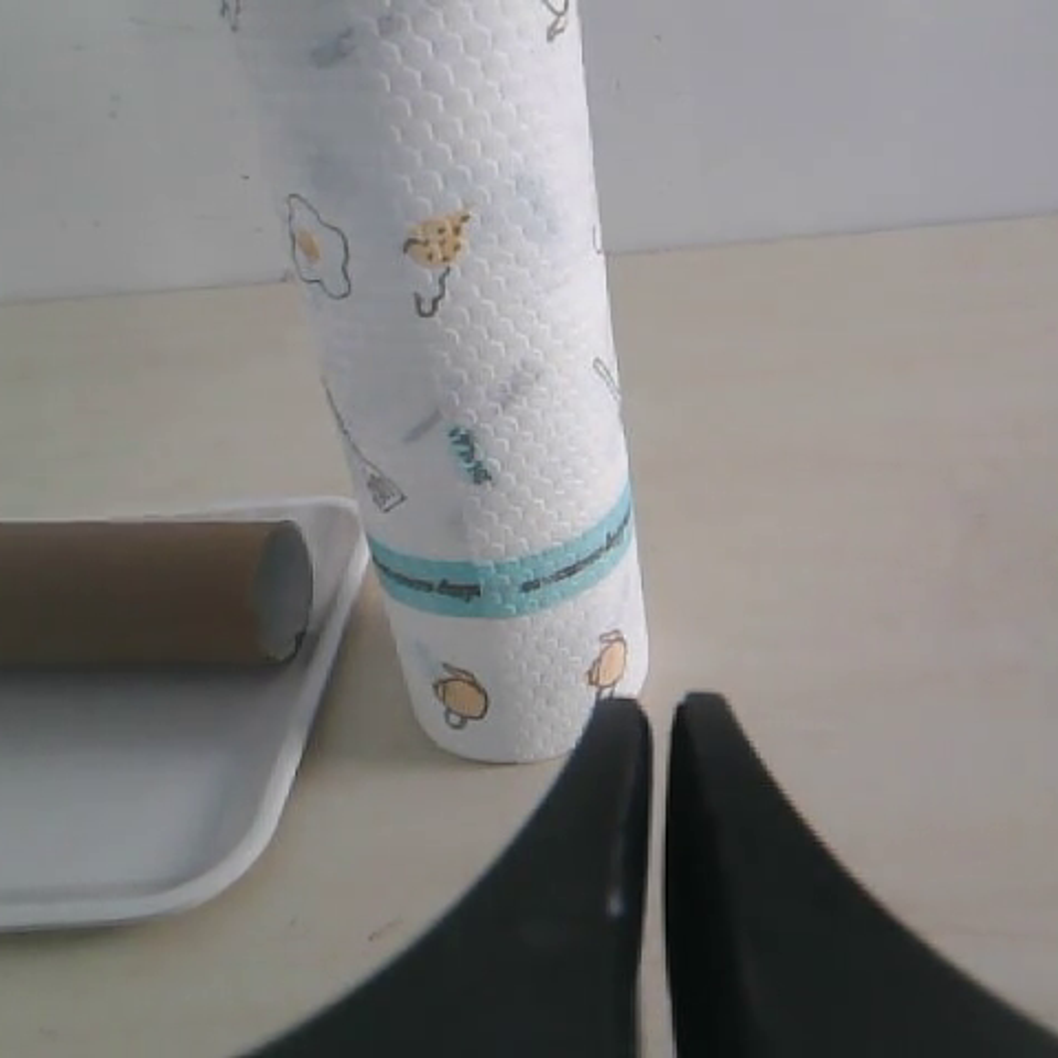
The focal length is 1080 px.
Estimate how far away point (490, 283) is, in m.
0.26
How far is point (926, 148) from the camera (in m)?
0.65
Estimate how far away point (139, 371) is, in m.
0.60
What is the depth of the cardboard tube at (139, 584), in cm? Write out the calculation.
Physical size ≈ 5.0 cm
Opposite edges: (139, 521), (139, 664)
Apparent size = 664 − 521 = 143 px
Depth = focal length × physical size / apparent size = 1080 × 5.0 / 143 = 37.8 cm
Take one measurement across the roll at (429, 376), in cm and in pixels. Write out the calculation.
Physical size ≈ 7.6 cm
Opposite edges: (327, 388), (614, 355)
Apparent size = √((614 − 327)² + (388 − 355)²) = 289 px
